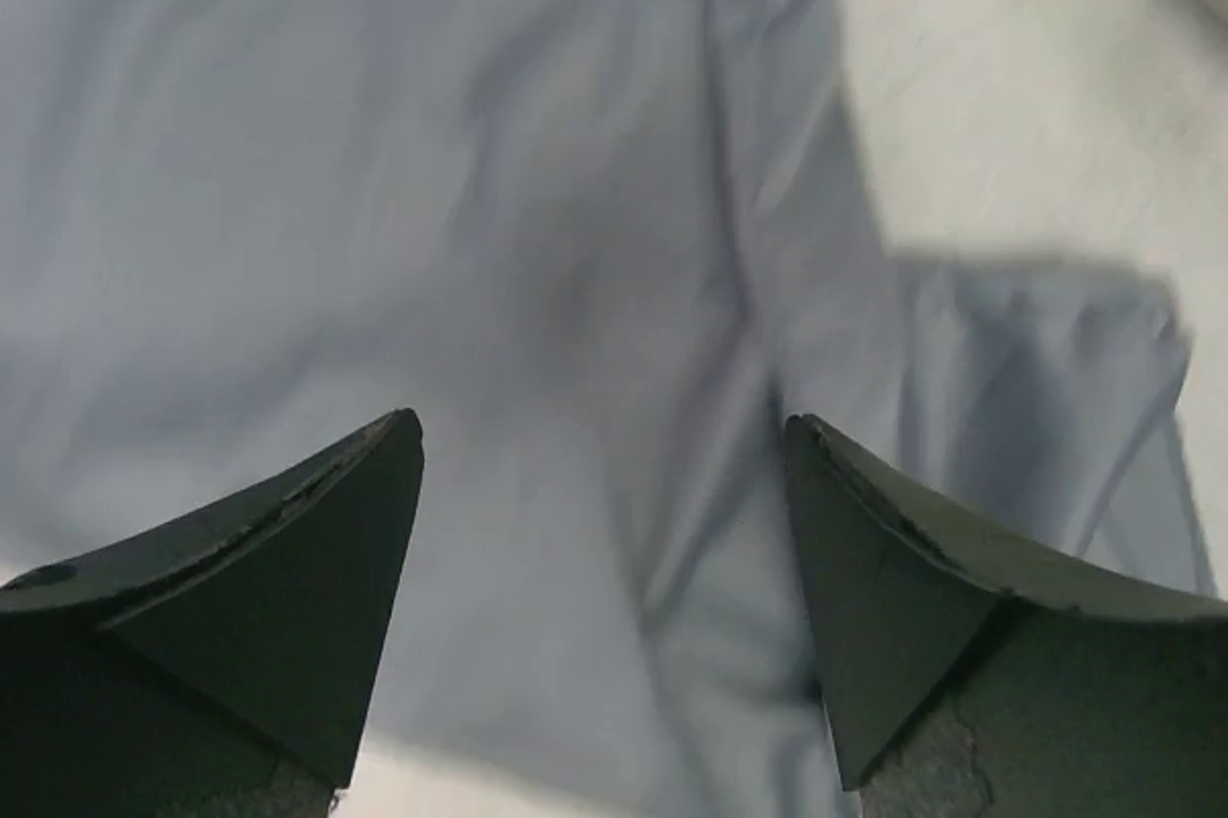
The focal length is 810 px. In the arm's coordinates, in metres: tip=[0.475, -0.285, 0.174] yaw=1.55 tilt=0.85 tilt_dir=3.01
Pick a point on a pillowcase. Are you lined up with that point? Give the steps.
Pillowcase: at (392, 145)
Going straight down, the gripper lands at: (572, 365)
Offset right in the image ≈ -0.066 m
Offset up in the image ≈ 0.079 m
Image right, in the arm's axes = (cos(yaw), sin(yaw)) = (cos(1.55), sin(1.55)) = (0.021, 1.000)
Image up, in the arm's axes = (-sin(yaw), cos(yaw)) = (-1.000, 0.021)
Move = offset right × image right + offset up × image up = -0.066 × (0.021, 1.000) + 0.079 × (-1.000, 0.021) = (-0.080, -0.064) m
Goal = tip + move = (0.475, -0.285) + (-0.080, -0.064) = (0.395, -0.349) m
Length of the move = √((-0.080)² + (-0.064)²) = 0.102 m
Lined up (within 0.02 m)? 0.102 ≥ 0.02, so no
